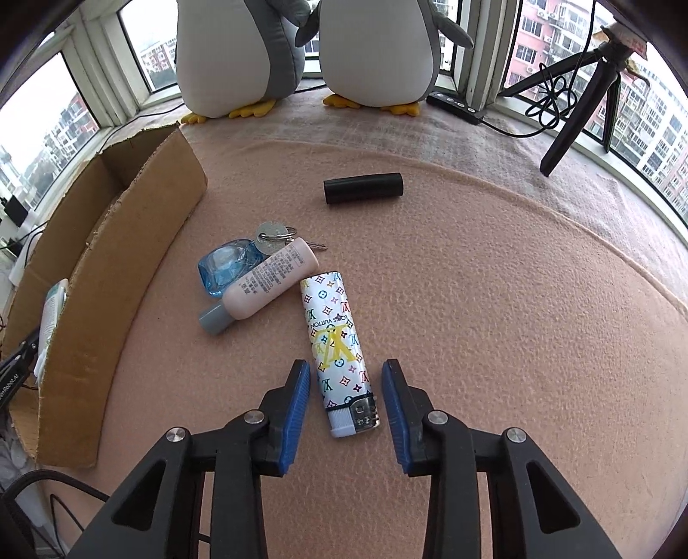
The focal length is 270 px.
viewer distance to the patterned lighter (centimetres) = 11.4
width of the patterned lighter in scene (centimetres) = 2.1
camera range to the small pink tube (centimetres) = 13.3
